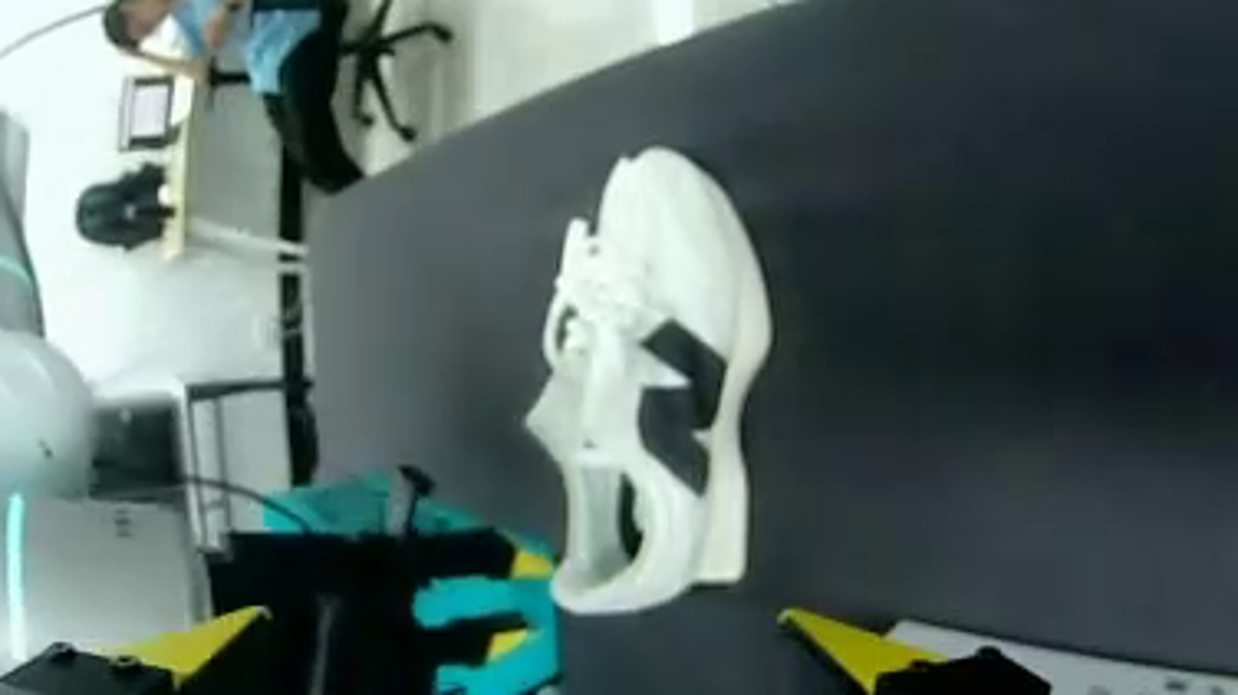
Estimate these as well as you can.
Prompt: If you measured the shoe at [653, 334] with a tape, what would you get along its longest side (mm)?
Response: approx. 282mm

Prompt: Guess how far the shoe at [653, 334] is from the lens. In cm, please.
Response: approx. 40cm

